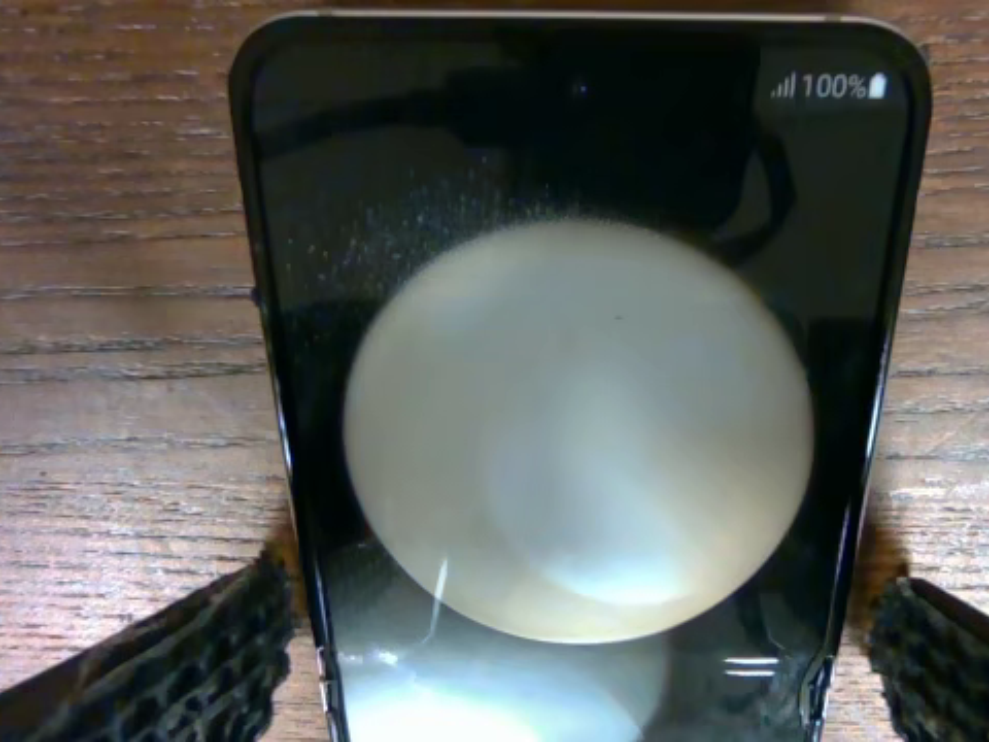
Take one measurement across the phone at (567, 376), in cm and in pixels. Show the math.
Actual size: about 7.6 cm
Opposite edges: (273, 376), (884, 376)
Size in pixels = 884 - 273 = 611 px
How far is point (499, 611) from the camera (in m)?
0.091
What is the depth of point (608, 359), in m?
0.079
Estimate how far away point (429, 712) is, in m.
0.098
